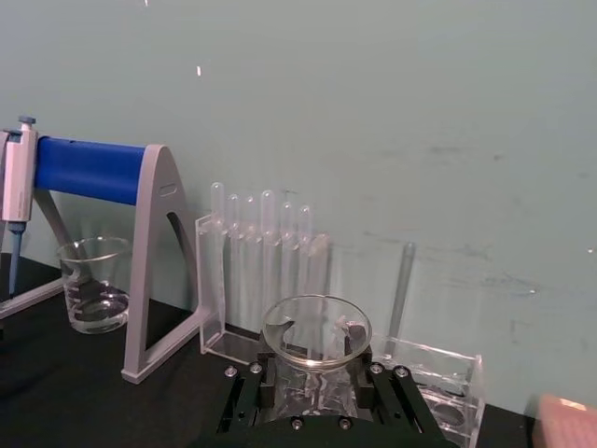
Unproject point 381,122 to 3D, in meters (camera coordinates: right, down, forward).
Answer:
(0.091, -0.107, 0.387)

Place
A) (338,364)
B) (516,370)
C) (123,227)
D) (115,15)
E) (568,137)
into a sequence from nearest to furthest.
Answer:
(338,364) → (568,137) → (516,370) → (115,15) → (123,227)

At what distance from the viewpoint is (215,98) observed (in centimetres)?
46.6

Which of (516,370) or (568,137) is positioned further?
(516,370)

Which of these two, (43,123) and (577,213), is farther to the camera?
(43,123)

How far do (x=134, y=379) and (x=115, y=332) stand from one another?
0.12 metres

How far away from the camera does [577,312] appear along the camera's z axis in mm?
360

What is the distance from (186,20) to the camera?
453mm

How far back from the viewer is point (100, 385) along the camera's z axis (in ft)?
1.41

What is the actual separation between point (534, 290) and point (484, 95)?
202mm

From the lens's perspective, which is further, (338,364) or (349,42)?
(349,42)

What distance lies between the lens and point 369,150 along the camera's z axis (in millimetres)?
400

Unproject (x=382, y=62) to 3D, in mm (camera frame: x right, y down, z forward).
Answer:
(88, -165, 371)

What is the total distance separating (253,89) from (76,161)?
24.5cm

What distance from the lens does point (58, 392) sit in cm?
41.5

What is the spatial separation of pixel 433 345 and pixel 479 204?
0.18 metres

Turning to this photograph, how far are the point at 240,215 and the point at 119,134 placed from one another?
0.26m

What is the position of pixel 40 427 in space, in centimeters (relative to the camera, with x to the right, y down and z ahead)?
(-26.1, 20.8, 37.2)

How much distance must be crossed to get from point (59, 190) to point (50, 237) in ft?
0.91

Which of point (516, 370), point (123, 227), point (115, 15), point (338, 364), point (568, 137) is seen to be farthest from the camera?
point (123, 227)

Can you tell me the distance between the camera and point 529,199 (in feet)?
1.15

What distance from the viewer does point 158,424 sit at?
0.38 m

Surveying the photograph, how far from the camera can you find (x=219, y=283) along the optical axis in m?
0.49
